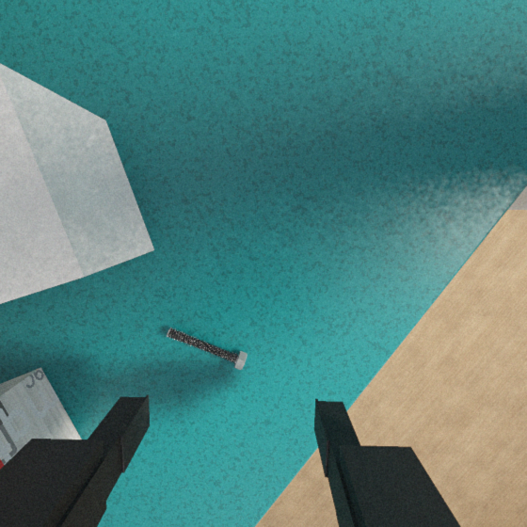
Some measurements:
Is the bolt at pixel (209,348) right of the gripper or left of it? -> I'd say left.
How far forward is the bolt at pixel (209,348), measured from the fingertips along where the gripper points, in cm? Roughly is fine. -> Roughly 4cm ahead of the tips.
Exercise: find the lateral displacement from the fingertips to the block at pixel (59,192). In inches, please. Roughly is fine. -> Looks like 2in to the left.
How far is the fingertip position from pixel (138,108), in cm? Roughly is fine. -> My estimate: 13cm.
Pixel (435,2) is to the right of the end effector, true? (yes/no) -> yes
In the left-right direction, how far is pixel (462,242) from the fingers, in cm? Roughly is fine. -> Something like 10cm to the right.
